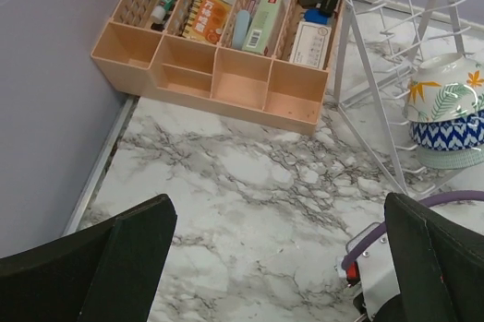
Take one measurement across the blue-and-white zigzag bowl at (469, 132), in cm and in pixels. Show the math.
Actual span ≈ 3.8 cm
Edges: (454, 119), (460, 149)
Span in pixels = √((460 - 454)² + (149 - 119)²) = 31 px
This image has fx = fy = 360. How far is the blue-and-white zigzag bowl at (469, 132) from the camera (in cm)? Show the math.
Depth = focal length · actual span / span in pixels = 360 · 3.8 / 31 = 44.1 cm
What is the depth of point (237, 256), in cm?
49.9
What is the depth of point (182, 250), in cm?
49.6
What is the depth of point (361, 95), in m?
0.602
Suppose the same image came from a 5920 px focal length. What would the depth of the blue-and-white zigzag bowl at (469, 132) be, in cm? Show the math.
Depth = focal length · actual span / span in pixels = 5920 · 3.8 / 31 = 725.7 cm
